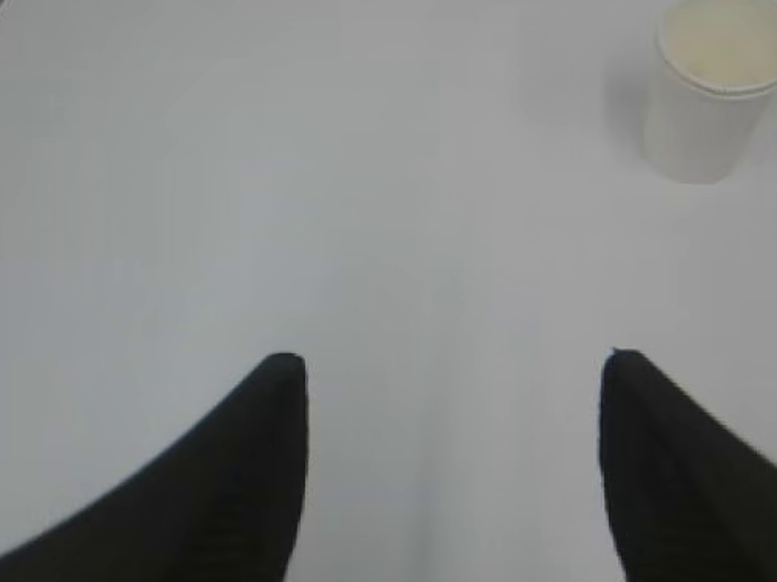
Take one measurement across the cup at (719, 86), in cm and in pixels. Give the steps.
Real size ≈ 5.9 cm
Edges: (657, 48), (762, 113)
Size in pixels = √((762 − 657)² + (113 − 48)²) = 123 px
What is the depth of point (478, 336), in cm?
38.1
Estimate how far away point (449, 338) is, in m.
0.382
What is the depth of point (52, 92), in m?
0.492
